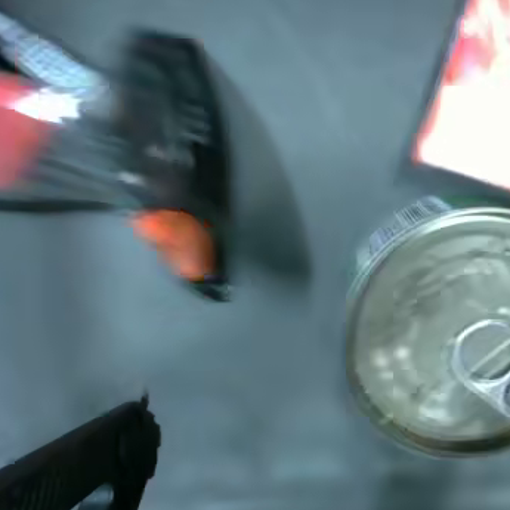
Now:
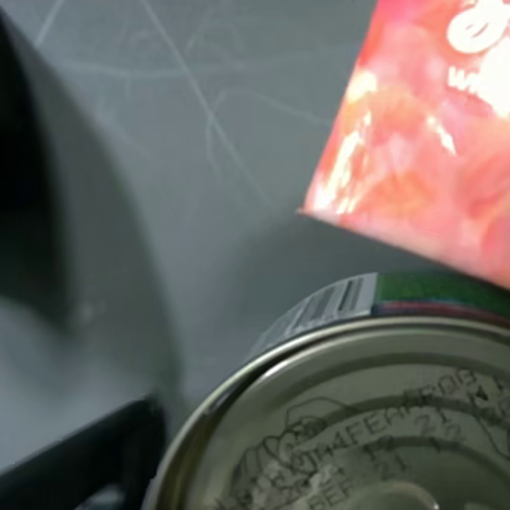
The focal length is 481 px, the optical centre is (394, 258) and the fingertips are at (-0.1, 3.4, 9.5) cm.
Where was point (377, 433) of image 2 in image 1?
[456, 273]
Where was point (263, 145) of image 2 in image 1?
[365, 120]
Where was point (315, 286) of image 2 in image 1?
[398, 206]
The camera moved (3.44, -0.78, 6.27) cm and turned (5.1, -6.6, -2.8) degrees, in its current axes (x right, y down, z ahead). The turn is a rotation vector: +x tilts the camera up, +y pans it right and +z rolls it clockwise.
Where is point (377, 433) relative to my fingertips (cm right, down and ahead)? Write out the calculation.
Same point in image 1: (456, 273)
Lens distortion: small
Without the rotation = (456, 273) rotated by (-5.1, 6.6, 2.8) degrees = (512, 321)
Parallax in x = 512 - 377 = 135 px
Pixels from centre = 512 - 394 = 118 px
Depth = (focal length * move right - pixels from centre * move ahead) / parallax = (481 * 3.44 - 118 * 6.27) / 135 = (1654.64 - 739.86) / 135 = 914.78 / 135 = 6.8 cm
Right of the camera = (x - centre x) * depth / focal length = (377 - 394) * 6.8 / 481 = -0.2 cm
Down from the camera = (y - centre y) * depth / focal length = (433 - 258) * 6.8 / 481 = 2.5 cm
From the fingertips = (right, down, depth) - fingertips = (-0.2, 2.5, 6.8) - (-0.1, 3.4, 9.5) = (-0.1, -0.9, -2.7) cm
Would closing now pinch that exact spot? no
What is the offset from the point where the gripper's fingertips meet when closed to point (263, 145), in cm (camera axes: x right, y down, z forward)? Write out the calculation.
Same point in image 1: (365, 120)
Lens distortion: small
Without the rotation = (365, 120) rotated by (-5.1, 6.6, 2.8) degrees = (426, 165)
Parallax in x = 426 - 263 = 163 px
Pixels from centre = 426 - 394 = 32 px
Depth = (focal length * move right - pixels from centre * move ahead) / parallax = (481 * 3.44 - 32 * 6.27) / 163 = (1654.64 - 200.64) / 163 = 1454 / 163 = 8.9 cm
Right of the camera = (x - centre x) * depth / focal length = (263 - 394) * 8.9 / 481 = -2.4 cm
Down from the camera = (y - centre y) * depth / focal length = (145 - 258) * 8.9 / 481 = -2.1 cm
From the fingertips = (right, down, depth) - fingertips = (-2.4, -2.1, 8.9) - (-0.1, 3.4, 9.5) = (-2.3, -5.5, -0.6) cm
Would closing now pinch that exact spot? no
